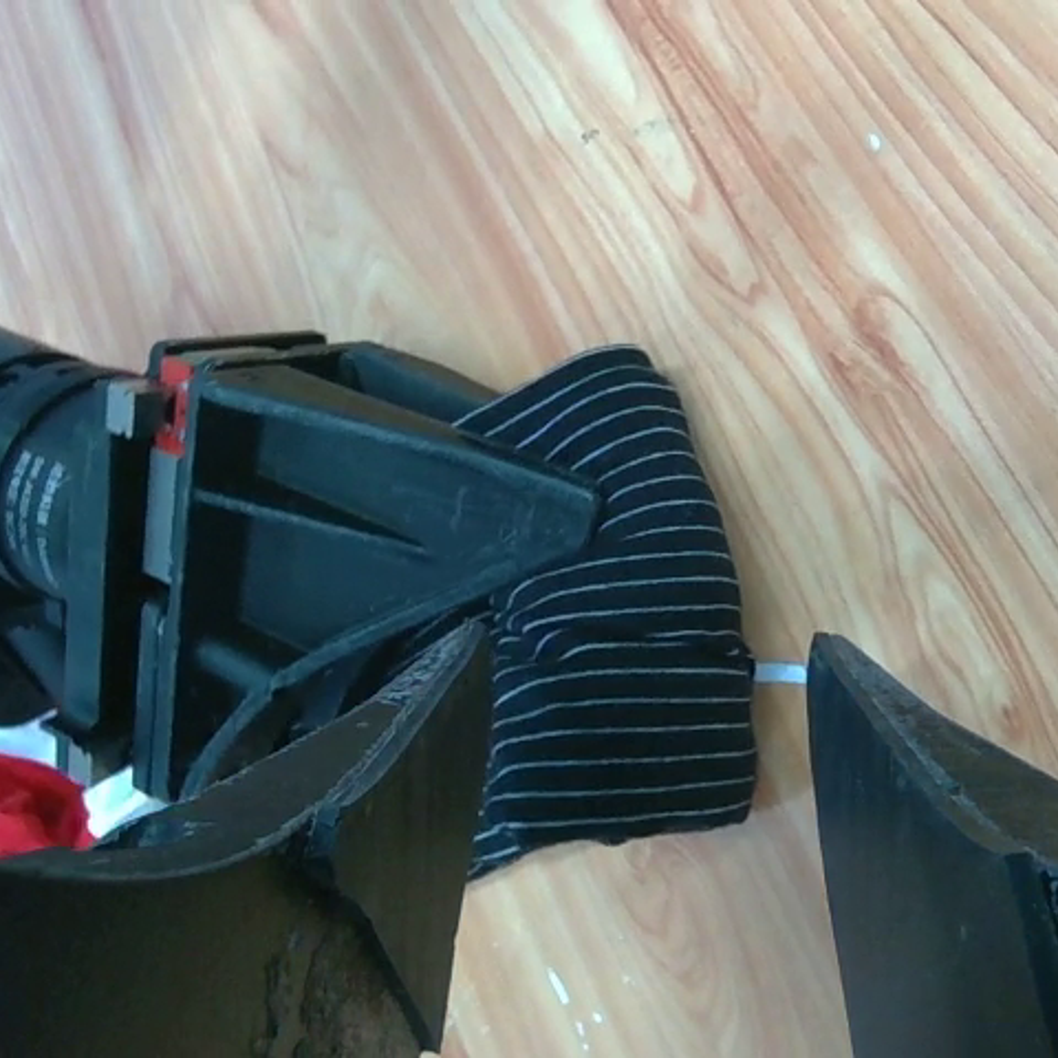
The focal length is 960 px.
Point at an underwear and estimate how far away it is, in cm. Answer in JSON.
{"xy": [649, 587], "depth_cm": 18.5}
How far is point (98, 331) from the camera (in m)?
0.388
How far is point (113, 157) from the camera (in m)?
0.369
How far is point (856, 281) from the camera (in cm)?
17.3
